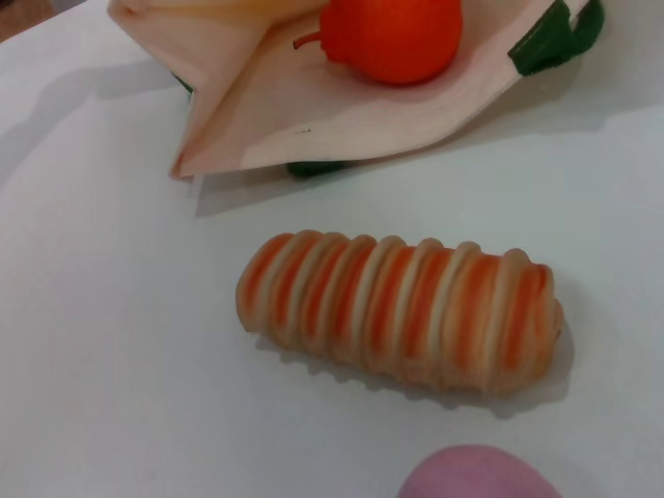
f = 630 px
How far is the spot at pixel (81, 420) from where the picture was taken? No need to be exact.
302 mm.
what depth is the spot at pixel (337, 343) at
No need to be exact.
259 mm.
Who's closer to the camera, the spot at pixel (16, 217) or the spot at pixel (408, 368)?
The spot at pixel (408, 368).
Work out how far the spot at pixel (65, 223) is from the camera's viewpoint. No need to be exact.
430 mm.
